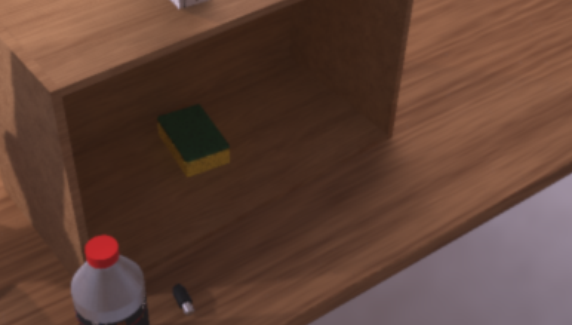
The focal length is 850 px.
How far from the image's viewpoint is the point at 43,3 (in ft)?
2.836

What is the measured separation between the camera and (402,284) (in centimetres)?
197.1

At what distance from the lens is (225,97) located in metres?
1.230

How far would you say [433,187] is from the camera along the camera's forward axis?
1123 mm

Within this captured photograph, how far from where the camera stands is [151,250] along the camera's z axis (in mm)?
1020

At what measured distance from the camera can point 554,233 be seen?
2098mm

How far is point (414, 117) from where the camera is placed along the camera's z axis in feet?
4.020

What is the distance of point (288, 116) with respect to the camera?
1203mm

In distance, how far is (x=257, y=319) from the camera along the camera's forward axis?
964 mm
